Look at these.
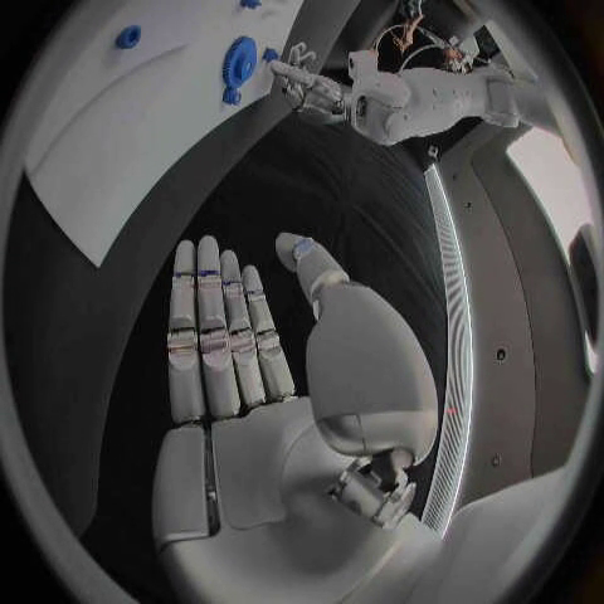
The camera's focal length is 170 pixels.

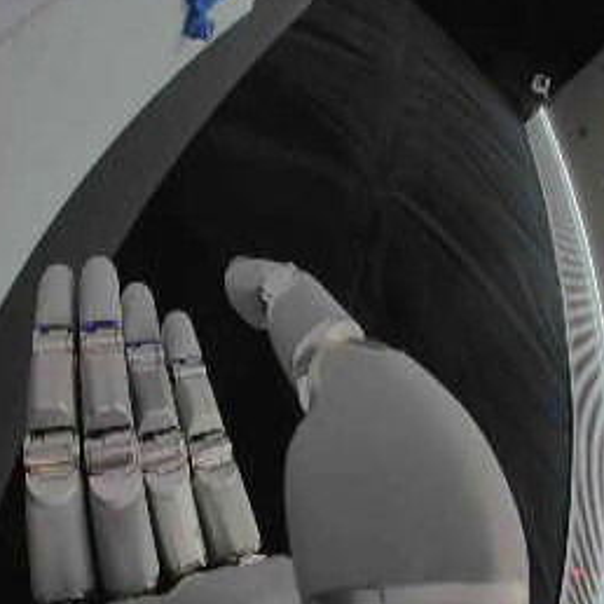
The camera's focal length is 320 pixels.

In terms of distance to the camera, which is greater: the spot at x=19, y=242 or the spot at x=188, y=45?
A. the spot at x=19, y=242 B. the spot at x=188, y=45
B. the spot at x=188, y=45
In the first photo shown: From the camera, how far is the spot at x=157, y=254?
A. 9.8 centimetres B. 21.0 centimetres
B. 21.0 centimetres
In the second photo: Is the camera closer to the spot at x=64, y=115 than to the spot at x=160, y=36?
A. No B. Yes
B. Yes
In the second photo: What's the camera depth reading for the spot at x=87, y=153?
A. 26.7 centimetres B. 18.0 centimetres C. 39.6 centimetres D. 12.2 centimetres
B. 18.0 centimetres
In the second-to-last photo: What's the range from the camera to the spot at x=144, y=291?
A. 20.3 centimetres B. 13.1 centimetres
A. 20.3 centimetres
